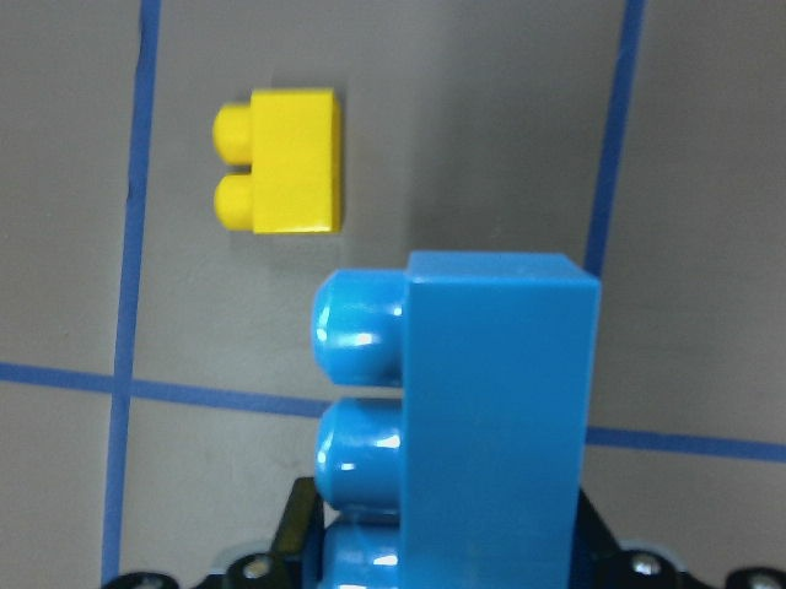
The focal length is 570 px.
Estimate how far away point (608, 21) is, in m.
0.294
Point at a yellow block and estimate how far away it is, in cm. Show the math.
Pixel: (285, 134)
Edge pixels: (276, 90), (278, 232)
Apparent span = √((278 - 276)² + (232 - 90)²) = 142 px
Actual span ≈ 7.1 cm
Distance from the camera = focal length × actual span / apparent span = 570 × 7.1 / 142 = 28.5 cm
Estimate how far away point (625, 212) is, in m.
0.304
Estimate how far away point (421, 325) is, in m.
0.115
